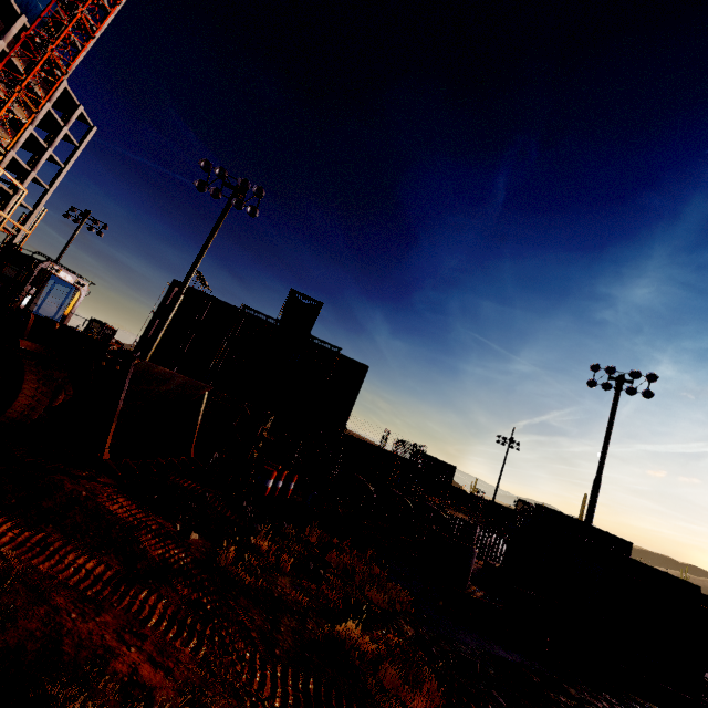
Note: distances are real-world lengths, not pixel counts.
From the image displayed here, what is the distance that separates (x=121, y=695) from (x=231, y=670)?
1.30 metres

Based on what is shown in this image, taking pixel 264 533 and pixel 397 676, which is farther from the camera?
pixel 264 533

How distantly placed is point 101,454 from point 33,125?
6097 cm

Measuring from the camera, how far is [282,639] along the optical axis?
508cm

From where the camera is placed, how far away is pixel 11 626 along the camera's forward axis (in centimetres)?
343

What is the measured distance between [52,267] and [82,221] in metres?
22.6

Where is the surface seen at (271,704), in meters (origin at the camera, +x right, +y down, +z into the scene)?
(-0.91, 3.85, 3.90)

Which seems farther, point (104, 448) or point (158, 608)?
point (104, 448)

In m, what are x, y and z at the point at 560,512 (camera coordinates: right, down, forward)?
(7.07, 5.44, 12.12)

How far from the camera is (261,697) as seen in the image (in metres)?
3.90

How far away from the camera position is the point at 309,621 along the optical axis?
583 cm

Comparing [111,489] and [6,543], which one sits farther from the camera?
[111,489]

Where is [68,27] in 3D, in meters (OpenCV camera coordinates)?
(-26.51, -30.30, 32.81)

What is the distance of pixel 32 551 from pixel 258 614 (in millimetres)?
3212

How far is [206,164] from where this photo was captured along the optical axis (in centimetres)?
1477

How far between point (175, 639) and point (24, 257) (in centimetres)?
1084

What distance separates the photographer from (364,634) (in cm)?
615

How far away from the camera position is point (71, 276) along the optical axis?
10.6 m

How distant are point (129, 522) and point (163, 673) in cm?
352

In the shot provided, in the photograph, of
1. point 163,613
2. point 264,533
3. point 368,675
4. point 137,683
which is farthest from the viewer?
point 264,533

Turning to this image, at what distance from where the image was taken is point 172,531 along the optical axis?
6.74 metres

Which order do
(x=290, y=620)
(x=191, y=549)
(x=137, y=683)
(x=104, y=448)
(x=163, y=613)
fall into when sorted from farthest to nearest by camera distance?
(x=104, y=448), (x=191, y=549), (x=290, y=620), (x=163, y=613), (x=137, y=683)

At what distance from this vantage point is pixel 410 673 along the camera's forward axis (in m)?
5.46
